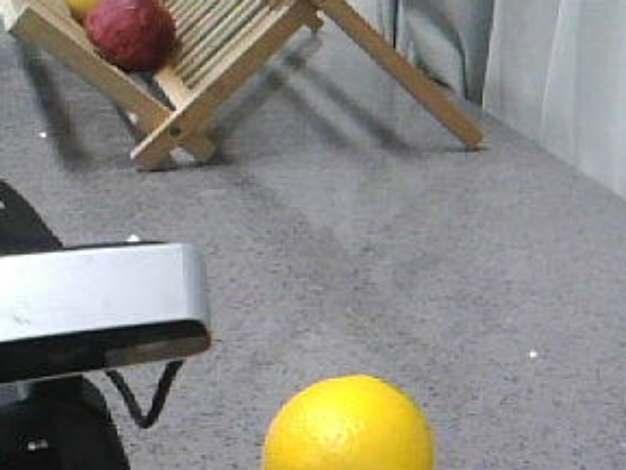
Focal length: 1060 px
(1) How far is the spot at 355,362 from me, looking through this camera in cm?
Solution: 58
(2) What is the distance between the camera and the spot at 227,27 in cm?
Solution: 94
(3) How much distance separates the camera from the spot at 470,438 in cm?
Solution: 51
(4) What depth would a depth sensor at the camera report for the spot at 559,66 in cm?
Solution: 88
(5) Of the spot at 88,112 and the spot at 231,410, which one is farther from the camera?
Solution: spot at 88,112
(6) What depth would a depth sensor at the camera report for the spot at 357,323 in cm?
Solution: 62
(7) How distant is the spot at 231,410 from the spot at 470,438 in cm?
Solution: 12
